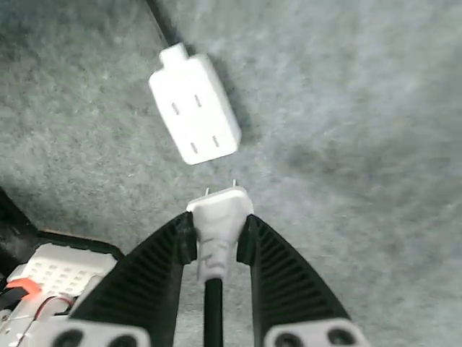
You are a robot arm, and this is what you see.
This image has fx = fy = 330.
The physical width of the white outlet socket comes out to 3.4 centimeters.
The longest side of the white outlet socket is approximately 5.7 centimeters.
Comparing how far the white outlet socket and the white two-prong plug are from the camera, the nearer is the white two-prong plug.
